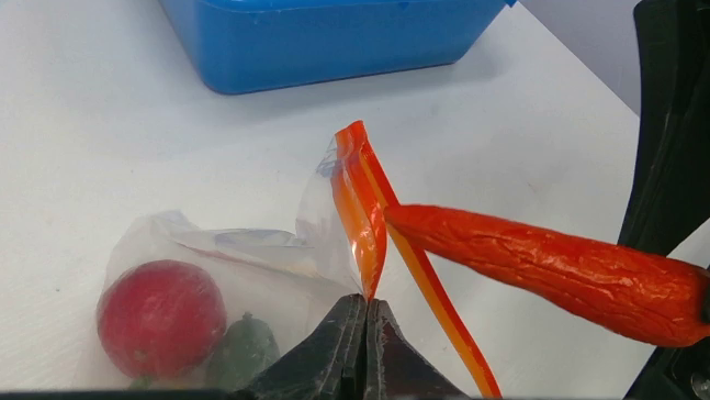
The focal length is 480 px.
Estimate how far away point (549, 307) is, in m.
0.46
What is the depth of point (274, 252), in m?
0.39
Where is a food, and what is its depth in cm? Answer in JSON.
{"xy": [637, 291], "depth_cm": 17.9}
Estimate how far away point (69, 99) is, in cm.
39.4
